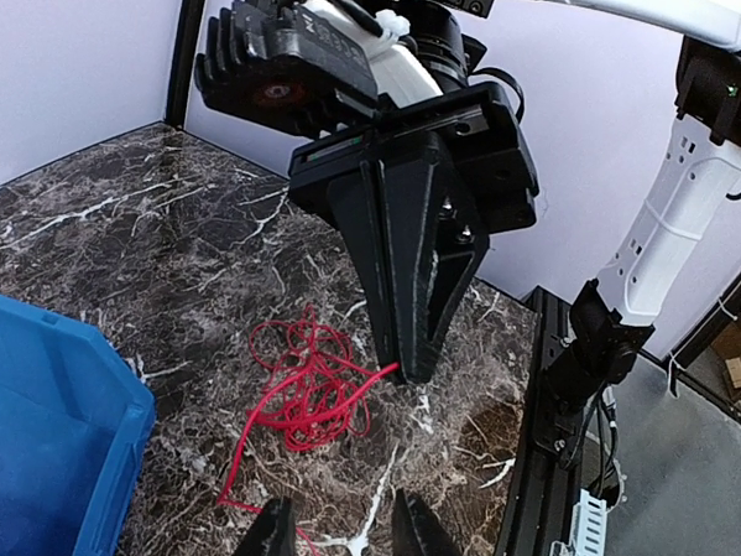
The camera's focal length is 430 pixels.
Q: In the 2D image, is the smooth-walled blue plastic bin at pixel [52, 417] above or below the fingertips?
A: above
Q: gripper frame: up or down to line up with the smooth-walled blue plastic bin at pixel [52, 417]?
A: down
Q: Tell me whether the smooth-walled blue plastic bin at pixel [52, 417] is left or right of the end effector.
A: left
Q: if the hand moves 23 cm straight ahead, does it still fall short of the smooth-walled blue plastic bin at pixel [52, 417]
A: no
